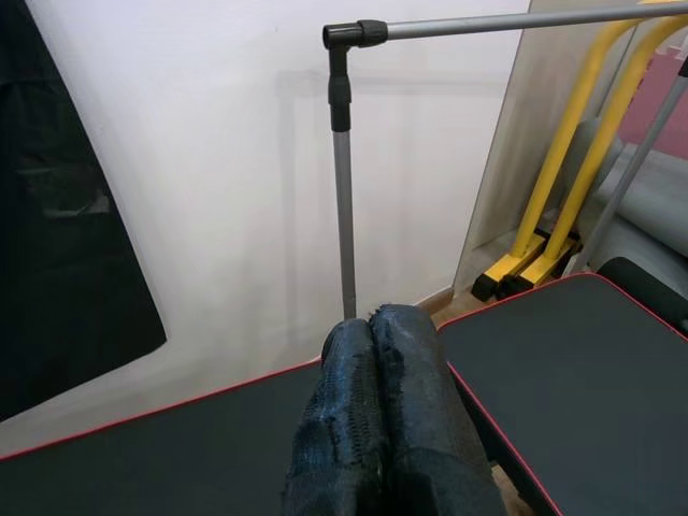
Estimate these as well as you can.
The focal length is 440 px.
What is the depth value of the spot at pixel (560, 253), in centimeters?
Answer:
about 130.0 centimeters
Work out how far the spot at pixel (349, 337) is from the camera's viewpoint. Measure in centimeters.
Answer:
about 8.8 centimeters
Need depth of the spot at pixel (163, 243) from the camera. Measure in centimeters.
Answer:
about 62.0 centimeters
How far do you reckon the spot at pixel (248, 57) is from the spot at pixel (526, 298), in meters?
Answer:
about 0.488 meters
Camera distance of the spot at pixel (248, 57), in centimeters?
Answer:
about 54.8 centimeters
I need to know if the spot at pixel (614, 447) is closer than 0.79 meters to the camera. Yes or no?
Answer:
yes
